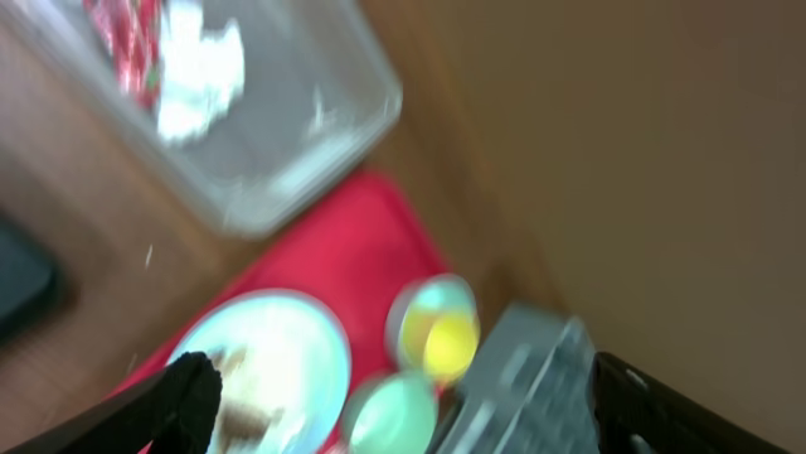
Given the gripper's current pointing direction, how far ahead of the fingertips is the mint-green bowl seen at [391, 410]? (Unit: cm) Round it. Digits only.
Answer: 28
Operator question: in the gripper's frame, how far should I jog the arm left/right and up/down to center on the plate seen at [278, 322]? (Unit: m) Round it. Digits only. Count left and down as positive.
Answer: [0.12, 0.19]
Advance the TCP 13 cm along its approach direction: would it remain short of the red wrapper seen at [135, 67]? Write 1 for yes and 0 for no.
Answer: 1
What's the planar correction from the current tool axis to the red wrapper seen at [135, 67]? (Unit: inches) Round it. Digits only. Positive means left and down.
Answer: [8, -2]
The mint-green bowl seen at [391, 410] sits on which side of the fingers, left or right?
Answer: left
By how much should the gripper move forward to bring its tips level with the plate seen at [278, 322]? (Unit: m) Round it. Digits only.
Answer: 0.25
